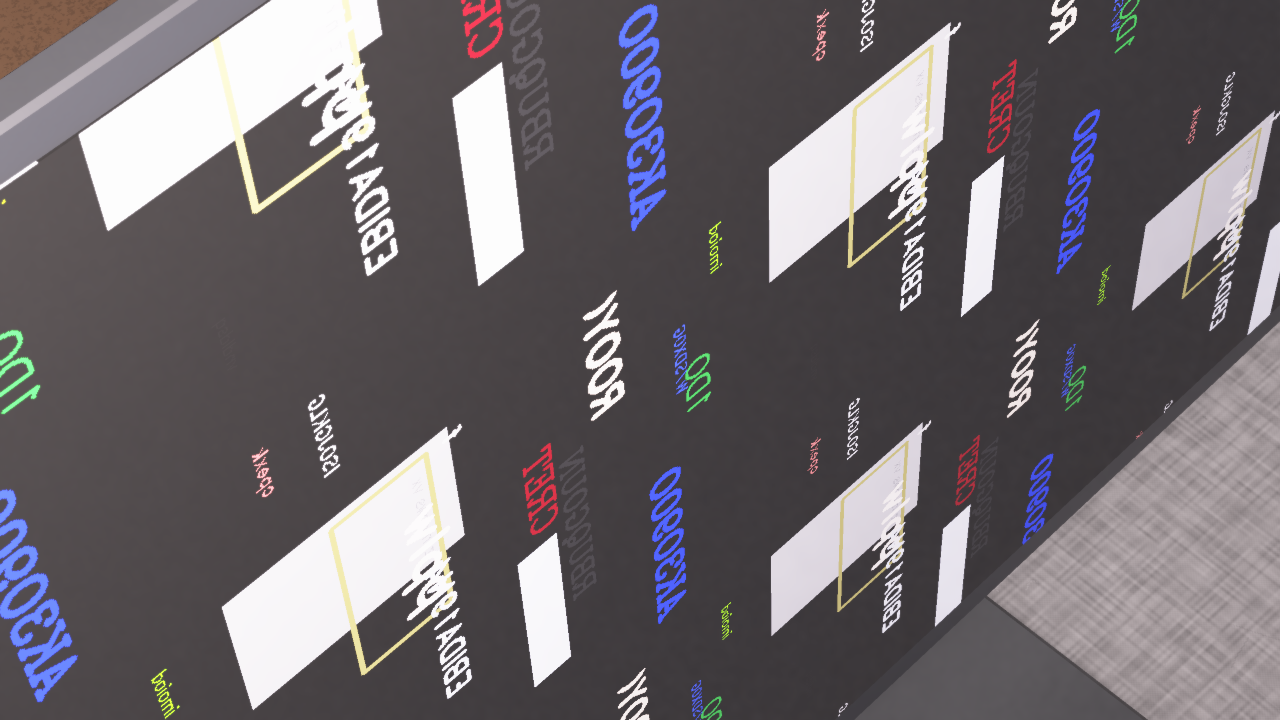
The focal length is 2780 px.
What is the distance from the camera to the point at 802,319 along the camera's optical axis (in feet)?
1.850

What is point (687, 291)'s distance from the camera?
0.520 meters

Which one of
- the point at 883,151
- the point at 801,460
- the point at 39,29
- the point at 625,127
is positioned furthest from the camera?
the point at 39,29

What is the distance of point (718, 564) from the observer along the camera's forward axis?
60.3 centimetres

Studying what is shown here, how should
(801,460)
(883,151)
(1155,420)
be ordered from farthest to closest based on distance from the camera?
(1155,420), (801,460), (883,151)

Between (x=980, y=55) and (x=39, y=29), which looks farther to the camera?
(x=39, y=29)

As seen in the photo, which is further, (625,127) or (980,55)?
(980,55)

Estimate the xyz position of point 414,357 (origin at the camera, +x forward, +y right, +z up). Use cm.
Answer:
(46.3, -3.8, 0.0)

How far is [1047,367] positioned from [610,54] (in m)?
0.256

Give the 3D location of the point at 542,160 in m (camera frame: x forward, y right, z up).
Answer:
(0.457, -0.016, 0.033)

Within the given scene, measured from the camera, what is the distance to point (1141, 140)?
2.108 ft

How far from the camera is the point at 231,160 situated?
396 millimetres

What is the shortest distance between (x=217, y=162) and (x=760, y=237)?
0.159 metres

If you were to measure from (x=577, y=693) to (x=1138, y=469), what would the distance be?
1.068 ft

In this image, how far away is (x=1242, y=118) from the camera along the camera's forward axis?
68.2 centimetres

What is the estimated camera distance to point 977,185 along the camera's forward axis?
58.9 cm

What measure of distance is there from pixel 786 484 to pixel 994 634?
231 mm

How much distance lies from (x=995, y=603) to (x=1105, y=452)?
9.2 cm

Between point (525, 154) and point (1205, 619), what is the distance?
43.6 centimetres

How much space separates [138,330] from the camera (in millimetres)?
403

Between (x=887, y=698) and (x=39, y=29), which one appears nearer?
(x=887, y=698)

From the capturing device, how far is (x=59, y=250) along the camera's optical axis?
0.379 meters

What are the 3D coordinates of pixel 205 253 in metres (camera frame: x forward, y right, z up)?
(0.404, -0.063, 0.015)
